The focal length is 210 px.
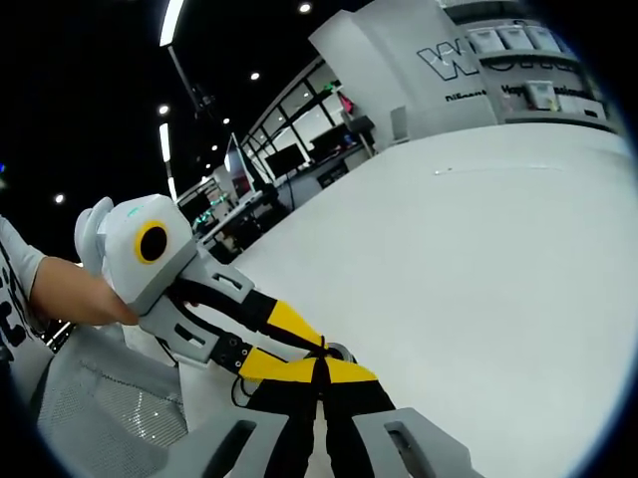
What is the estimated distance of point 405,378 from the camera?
0.113 meters

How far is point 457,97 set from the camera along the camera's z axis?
4.071ft

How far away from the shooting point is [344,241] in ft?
1.054

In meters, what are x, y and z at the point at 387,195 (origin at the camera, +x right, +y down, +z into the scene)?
(0.132, -0.118, 0.397)

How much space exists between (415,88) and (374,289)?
221.8 cm

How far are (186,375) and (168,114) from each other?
3169mm

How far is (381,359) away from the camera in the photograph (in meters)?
0.135

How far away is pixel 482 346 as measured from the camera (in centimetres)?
9.8

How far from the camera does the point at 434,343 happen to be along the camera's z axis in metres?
0.123

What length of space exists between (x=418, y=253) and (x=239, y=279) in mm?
177

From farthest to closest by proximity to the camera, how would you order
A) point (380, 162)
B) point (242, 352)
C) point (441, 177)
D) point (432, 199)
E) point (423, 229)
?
point (380, 162), point (441, 177), point (432, 199), point (423, 229), point (242, 352)

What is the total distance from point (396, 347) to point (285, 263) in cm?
26.1

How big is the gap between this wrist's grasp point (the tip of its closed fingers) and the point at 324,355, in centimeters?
1.6

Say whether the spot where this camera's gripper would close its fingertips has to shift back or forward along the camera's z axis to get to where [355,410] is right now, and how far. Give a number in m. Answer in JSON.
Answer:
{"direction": "back", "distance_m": 0.067}

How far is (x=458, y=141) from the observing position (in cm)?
51.8

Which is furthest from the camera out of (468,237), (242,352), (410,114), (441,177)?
(410,114)

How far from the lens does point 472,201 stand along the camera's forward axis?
0.759ft

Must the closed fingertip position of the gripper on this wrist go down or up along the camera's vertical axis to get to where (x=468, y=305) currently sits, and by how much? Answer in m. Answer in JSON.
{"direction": "up", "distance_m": 0.023}

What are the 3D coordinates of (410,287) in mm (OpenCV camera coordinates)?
(81, 30, 179)

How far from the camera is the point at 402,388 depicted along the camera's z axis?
4.24 inches

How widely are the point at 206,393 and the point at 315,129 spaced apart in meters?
3.839

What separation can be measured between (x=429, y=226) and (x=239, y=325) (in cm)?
28.4

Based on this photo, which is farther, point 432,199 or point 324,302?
point 432,199

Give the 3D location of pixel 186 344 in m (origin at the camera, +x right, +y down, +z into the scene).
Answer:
(-0.087, 0.058, 0.108)

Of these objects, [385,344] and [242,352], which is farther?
[385,344]

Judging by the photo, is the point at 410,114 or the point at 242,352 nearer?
the point at 242,352

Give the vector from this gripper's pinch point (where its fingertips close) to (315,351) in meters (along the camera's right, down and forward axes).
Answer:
(-0.008, 0.007, 0.014)
